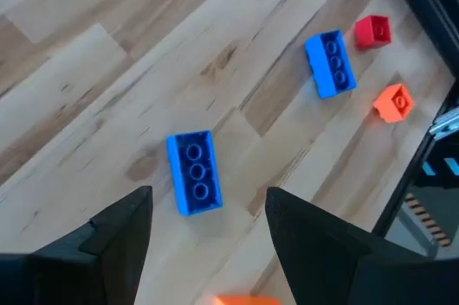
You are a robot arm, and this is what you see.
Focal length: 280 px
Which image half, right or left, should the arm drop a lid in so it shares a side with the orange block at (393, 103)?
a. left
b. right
b.
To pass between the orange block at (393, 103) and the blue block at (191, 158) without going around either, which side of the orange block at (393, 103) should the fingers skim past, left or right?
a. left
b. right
a.
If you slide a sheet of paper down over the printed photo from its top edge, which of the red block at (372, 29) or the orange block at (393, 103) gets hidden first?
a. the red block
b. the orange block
a.
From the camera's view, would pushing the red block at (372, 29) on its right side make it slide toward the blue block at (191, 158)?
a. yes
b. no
a.
